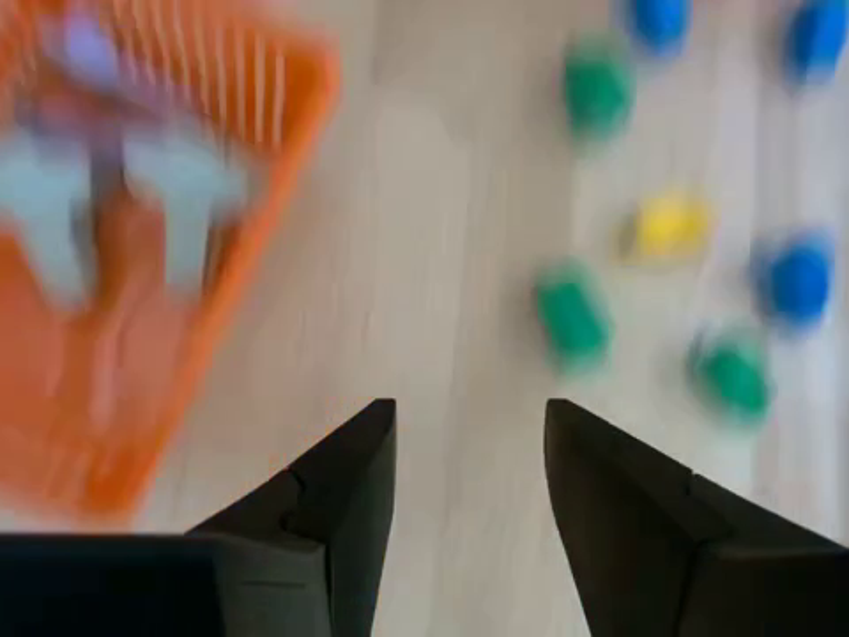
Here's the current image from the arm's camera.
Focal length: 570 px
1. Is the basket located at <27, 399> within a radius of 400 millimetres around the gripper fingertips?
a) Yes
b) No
a) Yes
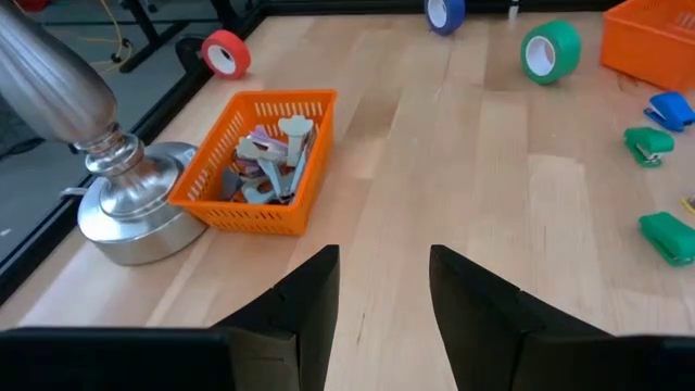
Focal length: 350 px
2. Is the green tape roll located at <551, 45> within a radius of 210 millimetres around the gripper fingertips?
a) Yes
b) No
b) No
